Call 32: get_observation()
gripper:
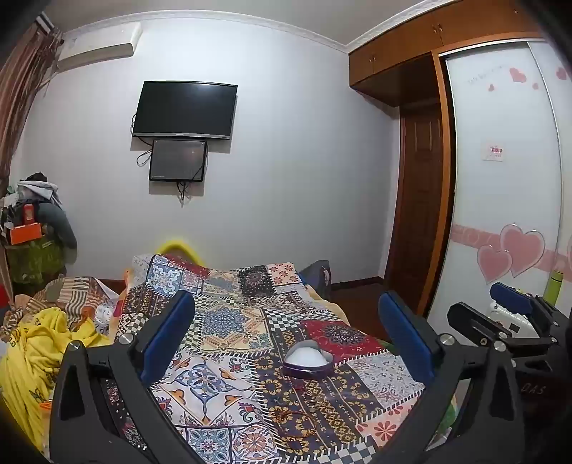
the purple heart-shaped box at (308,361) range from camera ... 386 mm
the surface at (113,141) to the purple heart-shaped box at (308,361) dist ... 1756 mm
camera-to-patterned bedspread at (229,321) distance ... 525 mm
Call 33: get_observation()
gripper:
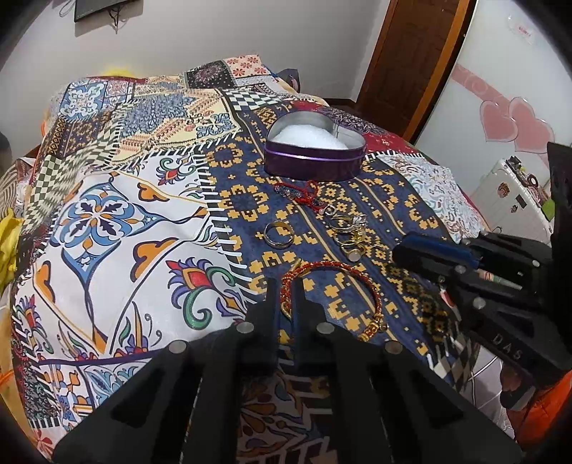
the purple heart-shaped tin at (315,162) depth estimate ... 183 mm
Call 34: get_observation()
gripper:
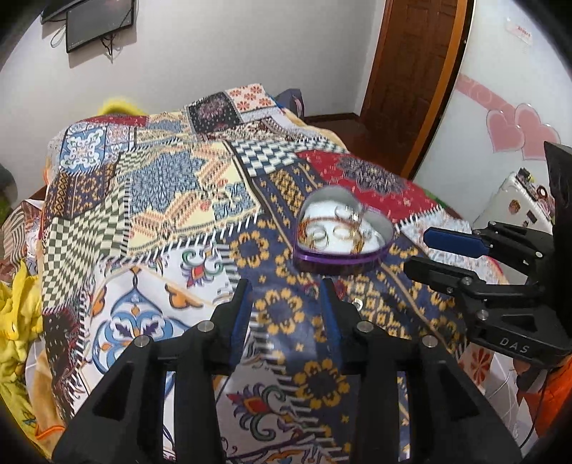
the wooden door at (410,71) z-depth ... 1205 mm
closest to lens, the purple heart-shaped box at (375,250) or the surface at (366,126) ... the purple heart-shaped box at (375,250)
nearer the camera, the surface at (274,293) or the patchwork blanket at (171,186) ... the surface at (274,293)
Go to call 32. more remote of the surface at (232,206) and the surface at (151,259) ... the surface at (232,206)
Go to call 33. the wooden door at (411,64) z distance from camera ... 1173 mm
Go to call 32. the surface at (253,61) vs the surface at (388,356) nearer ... the surface at (388,356)
